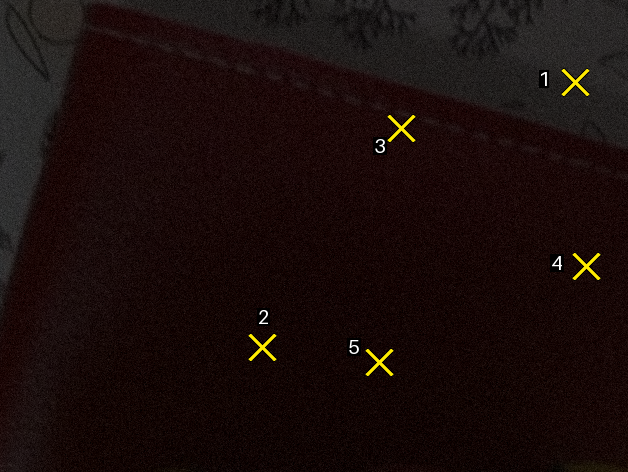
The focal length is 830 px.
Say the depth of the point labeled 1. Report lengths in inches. 4.3 inches
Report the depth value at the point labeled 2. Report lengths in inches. 3.7 inches
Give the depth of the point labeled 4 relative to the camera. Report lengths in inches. 3.7 inches
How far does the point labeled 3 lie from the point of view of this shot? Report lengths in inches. 3.6 inches
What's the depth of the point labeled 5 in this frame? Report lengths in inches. 3.7 inches
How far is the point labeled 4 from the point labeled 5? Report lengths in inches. 1.0 inches
